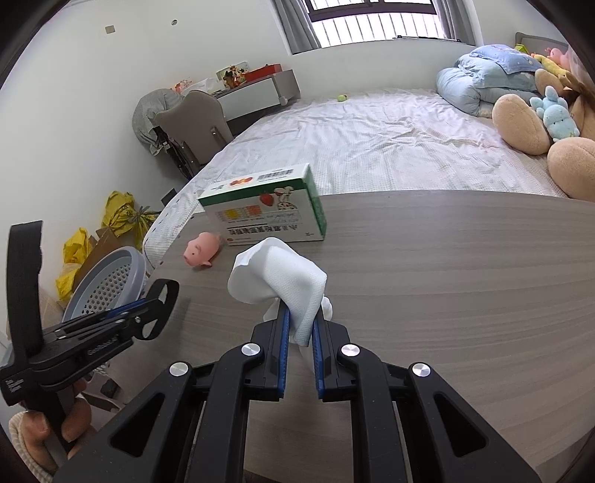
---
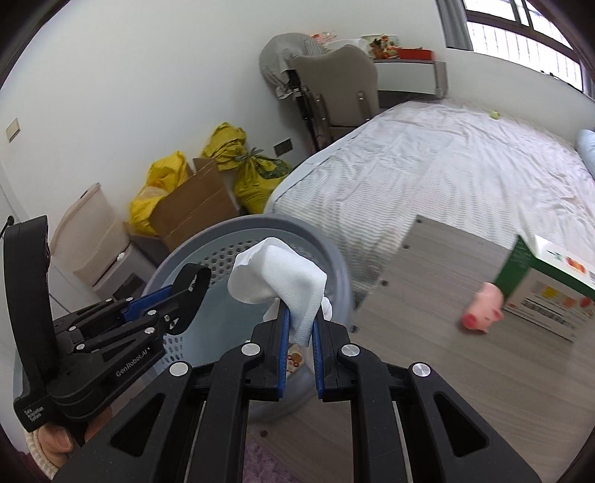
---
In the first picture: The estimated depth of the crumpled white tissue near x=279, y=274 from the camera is 110mm.
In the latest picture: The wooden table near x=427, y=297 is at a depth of 195mm.
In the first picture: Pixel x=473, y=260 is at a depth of 169mm.
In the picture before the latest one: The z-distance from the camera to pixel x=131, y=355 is 206mm.
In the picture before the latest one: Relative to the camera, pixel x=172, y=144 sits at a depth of 1261mm.
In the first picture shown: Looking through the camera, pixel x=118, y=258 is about 370mm away.
